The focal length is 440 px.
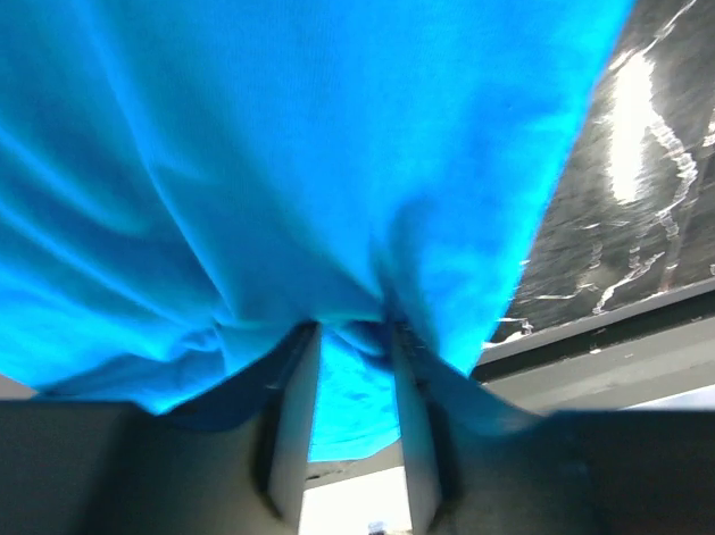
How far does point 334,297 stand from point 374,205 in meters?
0.036

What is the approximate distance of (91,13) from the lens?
81 mm

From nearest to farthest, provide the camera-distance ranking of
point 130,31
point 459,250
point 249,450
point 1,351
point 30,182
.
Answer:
point 249,450 → point 130,31 → point 30,182 → point 459,250 → point 1,351

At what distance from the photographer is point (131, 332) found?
14.6 cm

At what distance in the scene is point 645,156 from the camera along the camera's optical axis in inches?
5.03

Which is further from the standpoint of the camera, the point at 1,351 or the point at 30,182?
the point at 1,351

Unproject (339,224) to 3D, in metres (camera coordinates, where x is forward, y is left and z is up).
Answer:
(0.124, 0.005, 0.012)

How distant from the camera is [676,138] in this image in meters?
0.124

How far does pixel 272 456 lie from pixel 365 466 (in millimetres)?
296

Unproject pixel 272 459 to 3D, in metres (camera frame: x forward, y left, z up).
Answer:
(0.079, 0.015, -0.034)

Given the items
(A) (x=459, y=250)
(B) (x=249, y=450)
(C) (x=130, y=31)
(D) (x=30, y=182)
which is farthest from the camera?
(A) (x=459, y=250)

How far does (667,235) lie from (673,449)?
0.531ft

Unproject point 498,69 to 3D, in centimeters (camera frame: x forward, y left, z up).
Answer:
(9.6, -3.1, 4.3)

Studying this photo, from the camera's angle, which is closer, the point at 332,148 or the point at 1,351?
the point at 332,148

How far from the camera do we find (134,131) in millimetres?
100

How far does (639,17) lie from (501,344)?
15.6 cm

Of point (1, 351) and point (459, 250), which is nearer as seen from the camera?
point (459, 250)

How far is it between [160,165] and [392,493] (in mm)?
446

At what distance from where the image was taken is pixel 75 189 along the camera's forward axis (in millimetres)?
109

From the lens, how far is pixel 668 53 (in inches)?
4.04

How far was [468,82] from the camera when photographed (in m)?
0.098

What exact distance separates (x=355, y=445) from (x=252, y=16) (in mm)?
185

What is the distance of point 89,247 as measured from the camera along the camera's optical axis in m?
0.121
